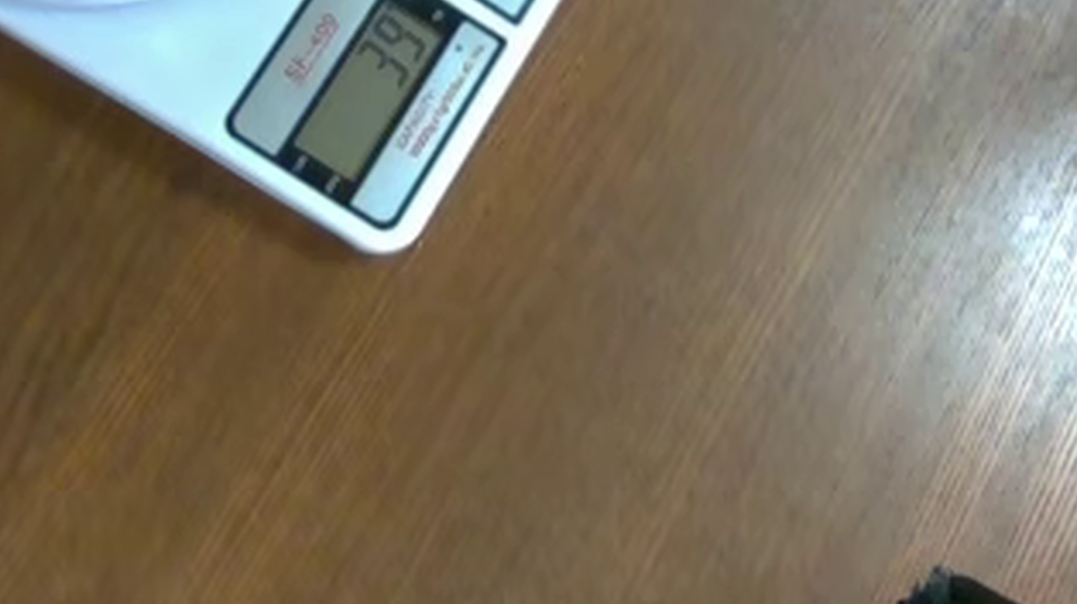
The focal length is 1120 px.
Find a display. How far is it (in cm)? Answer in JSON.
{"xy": [389, 60], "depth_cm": 32.1}
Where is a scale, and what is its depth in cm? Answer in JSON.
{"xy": [306, 22], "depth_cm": 31.8}
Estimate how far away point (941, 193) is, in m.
0.34
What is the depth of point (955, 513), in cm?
32.5
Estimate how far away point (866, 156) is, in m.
0.35
